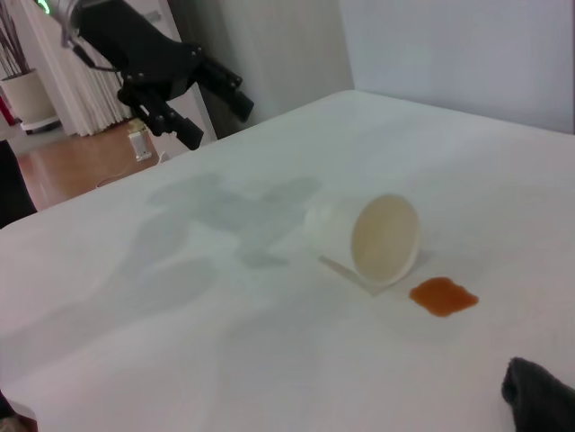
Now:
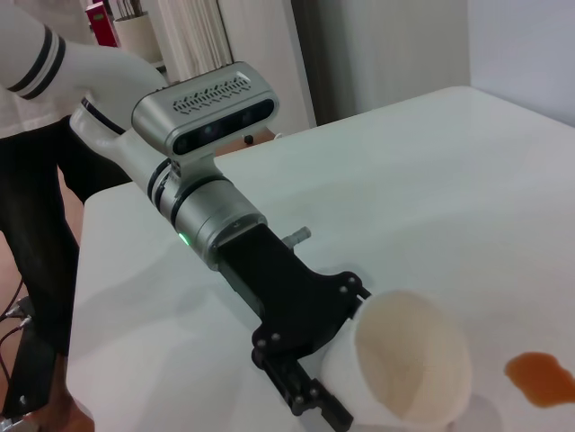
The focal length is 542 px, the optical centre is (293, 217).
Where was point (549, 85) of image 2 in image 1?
[420, 75]
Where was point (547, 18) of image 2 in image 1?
[409, 16]
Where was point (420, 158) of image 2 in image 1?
[319, 151]
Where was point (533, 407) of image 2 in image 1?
[436, 318]
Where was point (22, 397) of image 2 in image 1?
out of view
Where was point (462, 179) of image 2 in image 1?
[357, 161]
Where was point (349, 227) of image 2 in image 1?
[262, 214]
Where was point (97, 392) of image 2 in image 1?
[34, 393]
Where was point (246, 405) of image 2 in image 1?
[185, 371]
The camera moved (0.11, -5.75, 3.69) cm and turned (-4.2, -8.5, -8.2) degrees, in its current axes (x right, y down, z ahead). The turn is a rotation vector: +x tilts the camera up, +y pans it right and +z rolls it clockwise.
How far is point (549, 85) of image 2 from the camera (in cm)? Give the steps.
In image 1: (420, 75)
Lens distortion: small
With the camera's turn undone = (420, 75) rotated by (4.2, 8.5, 8.2) degrees = (536, 50)
Shift in y = 50 − 85 = -35 px
Pixels from centre = 50 − 217 = -167 px
Depth = (focal length × move down − pixels from centre × move ahead) ÷ shift = (542 × (-5.75) − (-167) × 3.69) ÷ (-35) = (-3116.5 − (-616.23)) ÷ (-35) = -2500.27 ÷ (-35) = 71.4 cm
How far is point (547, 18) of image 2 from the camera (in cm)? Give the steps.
In image 1: (409, 16)
Lens distortion: small
With the camera's turn undone = (409, 16) rotated by (4.2, 8.5, 8.2) degrees = (535, -15)
Shift in y = -15 − 18 = -33 px
Pixels from centre = -15 − 217 = -232 px
Depth = (focal length × move down − pixels from centre × move ahead) ÷ shift = (542 × (-5.75) − (-232) × 3.69) ÷ (-33) = (-3116.5 − (-856.08)) ÷ (-33) = -2260.42 ÷ (-33) = 68.5 cm
